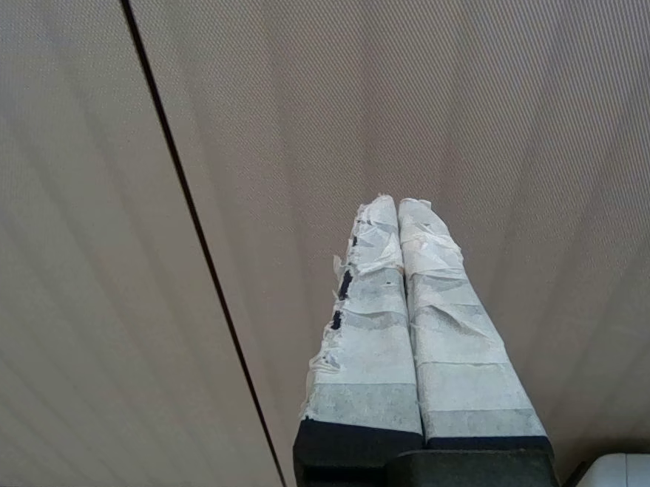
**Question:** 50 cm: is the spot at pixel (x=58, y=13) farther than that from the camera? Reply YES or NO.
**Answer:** NO

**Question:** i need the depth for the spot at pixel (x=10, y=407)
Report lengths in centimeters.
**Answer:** 48.9 cm

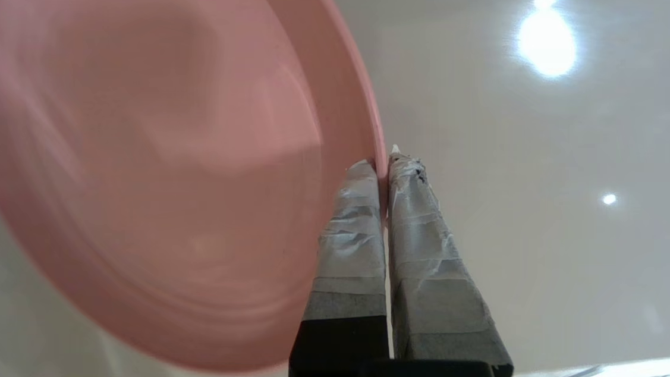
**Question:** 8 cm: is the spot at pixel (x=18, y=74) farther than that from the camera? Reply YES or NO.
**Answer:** YES

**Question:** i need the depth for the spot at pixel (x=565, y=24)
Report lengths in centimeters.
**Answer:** 14.9 cm

